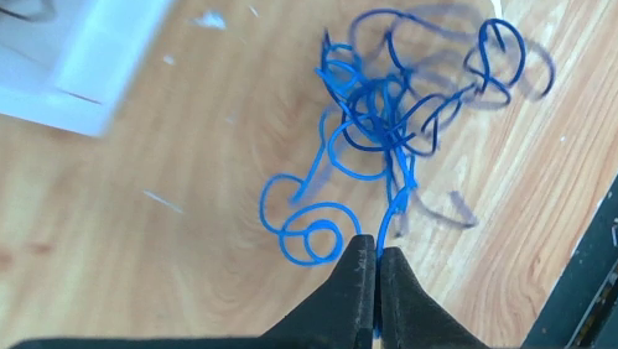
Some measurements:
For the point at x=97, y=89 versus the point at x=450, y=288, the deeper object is the point at x=450, y=288.
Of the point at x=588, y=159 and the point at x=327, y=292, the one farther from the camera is the point at x=588, y=159.
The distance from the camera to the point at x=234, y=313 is 11.5 in.
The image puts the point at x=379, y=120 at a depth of 10.8 in.
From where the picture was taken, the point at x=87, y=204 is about 11.2 in away.
